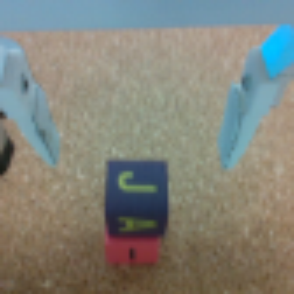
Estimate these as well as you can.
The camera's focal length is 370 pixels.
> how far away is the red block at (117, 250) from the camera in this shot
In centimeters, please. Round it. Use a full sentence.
In this image, the depth of the red block at (117, 250) is roughly 23 cm.
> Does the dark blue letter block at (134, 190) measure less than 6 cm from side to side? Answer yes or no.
yes
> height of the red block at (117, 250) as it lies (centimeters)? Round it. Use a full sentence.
The red block at (117, 250) stands 4 cm high.
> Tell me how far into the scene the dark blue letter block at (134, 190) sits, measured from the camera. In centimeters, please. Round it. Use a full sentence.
From where the picture was taken, the dark blue letter block at (134, 190) is about 20 cm away.
